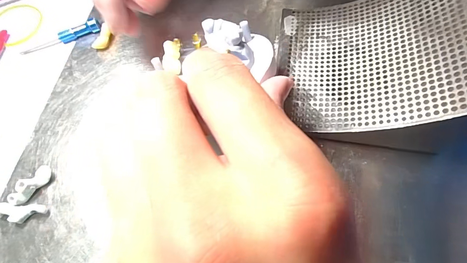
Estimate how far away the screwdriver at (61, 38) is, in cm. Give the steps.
Edges: (20, 52), (101, 25)
Actual span across the line of sight: about 6.2 cm
Apparent span = sqrt((101 - 20)^2 + (52 - 25)^2) = 85 px
Focal length: about 290 px
Depth = focal length * actual span / apparent span = 290 * 6.2 / 85 = 21.2 cm
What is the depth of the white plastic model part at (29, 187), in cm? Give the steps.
Edges: (8, 203), (49, 166)
Actual span across the line of sight: about 3.1 cm
Apparent span = sqrt((49 - 8)^2 + (203 - 166)^2) = 55 px
Depth = focal length * actual span / apparent span = 290 * 3.1 / 55 = 16.3 cm
